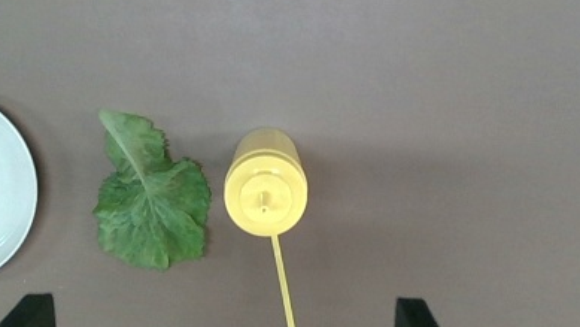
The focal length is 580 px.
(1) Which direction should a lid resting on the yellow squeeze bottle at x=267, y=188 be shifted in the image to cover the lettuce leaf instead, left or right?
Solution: left
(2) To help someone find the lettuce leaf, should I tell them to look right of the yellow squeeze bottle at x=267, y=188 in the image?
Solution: no
